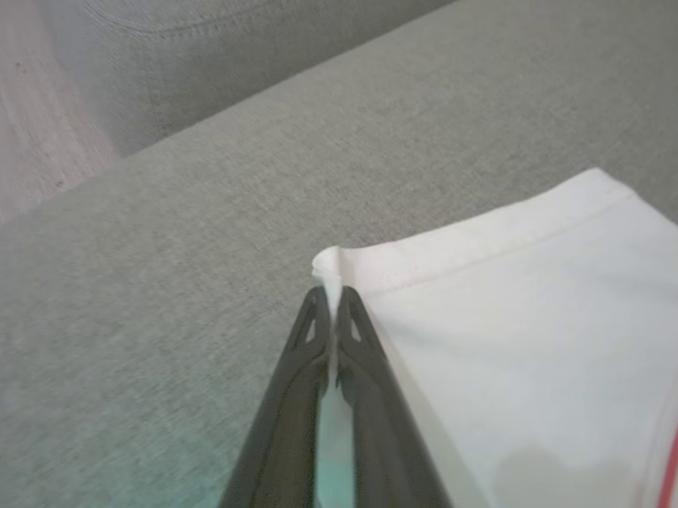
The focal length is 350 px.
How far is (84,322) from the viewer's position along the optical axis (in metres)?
0.11

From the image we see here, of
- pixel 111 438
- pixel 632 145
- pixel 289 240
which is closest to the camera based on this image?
pixel 111 438

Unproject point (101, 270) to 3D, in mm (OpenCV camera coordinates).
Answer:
(-87, 6, 123)

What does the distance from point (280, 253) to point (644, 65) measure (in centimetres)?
21.9

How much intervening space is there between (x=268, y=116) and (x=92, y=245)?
0.10 meters

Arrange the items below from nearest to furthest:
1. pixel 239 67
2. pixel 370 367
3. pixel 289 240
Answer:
pixel 370 367 < pixel 289 240 < pixel 239 67

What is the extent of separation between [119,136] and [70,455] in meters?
0.30

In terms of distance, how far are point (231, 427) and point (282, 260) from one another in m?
0.06

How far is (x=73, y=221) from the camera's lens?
0.449ft

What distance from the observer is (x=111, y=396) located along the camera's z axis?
0.10 m

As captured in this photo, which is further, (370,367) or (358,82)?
(358,82)

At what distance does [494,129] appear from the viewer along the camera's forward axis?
0.16m

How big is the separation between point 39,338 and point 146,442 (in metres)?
0.06

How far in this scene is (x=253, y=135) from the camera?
0.524ft

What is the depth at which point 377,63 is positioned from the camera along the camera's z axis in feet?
0.62

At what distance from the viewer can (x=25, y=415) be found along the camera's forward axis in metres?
0.10

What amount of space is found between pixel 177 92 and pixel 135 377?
0.789 feet

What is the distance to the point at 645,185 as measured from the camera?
14.2 centimetres

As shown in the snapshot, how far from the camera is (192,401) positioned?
10.0 cm

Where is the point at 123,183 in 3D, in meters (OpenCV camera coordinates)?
(-0.093, -0.031, 0.147)

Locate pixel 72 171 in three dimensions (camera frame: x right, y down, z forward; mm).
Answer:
(-457, -142, 575)

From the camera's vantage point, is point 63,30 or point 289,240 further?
point 63,30

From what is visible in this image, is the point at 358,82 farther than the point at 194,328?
Yes
